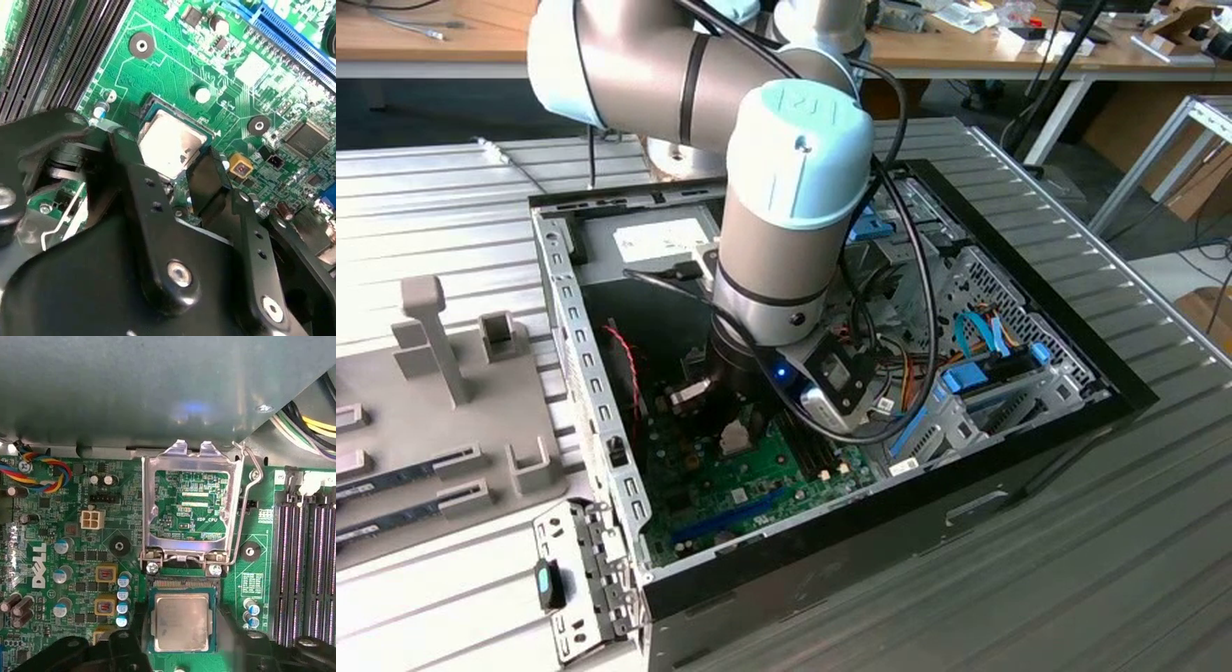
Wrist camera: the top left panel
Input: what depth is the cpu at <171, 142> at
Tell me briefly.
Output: Measured from the camera, the cpu at <171, 142> is 15.1 centimetres away.
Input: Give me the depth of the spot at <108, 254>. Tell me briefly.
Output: The spot at <108, 254> appears at a camera distance of 6.7 centimetres.
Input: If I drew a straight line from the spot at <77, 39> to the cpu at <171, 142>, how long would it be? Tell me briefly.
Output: The Euclidean distance from the spot at <77, 39> to the cpu at <171, 142> measures 6.8 centimetres.
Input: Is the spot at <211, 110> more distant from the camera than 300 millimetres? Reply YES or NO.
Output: NO
